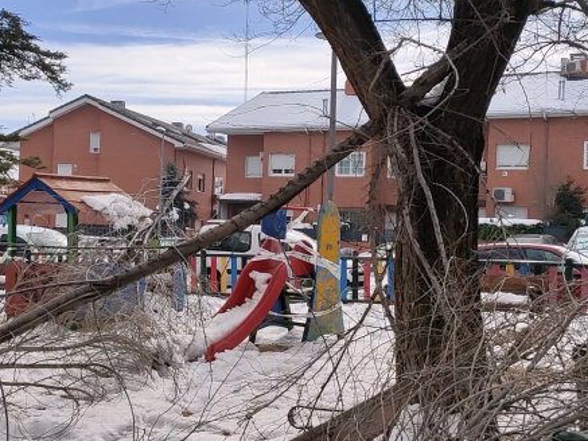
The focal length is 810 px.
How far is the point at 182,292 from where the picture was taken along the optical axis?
279 inches

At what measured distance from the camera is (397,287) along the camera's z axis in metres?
5.76

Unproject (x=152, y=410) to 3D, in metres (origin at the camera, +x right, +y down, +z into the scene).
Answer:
(-1.24, 1.68, 7.11)

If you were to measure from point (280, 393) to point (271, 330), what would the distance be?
7.31 meters

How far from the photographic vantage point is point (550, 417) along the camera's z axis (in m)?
3.17

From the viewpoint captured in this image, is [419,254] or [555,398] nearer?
[555,398]

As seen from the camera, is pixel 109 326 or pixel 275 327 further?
pixel 275 327

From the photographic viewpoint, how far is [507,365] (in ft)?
10.7

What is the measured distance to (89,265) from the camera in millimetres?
6701

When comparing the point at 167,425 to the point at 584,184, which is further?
the point at 584,184

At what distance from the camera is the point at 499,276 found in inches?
182

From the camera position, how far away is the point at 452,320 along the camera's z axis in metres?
3.89

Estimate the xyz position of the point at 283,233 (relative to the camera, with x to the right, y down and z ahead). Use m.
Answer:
(-0.15, 0.17, 11.04)

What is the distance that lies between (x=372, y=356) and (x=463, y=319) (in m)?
0.60

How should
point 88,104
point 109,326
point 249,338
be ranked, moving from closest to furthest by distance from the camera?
point 109,326
point 249,338
point 88,104

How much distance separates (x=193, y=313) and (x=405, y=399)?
4079 millimetres

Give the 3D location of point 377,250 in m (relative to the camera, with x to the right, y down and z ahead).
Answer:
(0.55, 0.20, 5.42)

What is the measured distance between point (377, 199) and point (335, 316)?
5.15 meters

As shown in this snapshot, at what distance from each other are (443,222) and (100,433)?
123 inches

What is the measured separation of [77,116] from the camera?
43.8 m

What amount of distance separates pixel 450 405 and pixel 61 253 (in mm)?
3942

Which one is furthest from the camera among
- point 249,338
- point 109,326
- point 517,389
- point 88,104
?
point 88,104

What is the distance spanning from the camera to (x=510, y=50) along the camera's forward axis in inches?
238
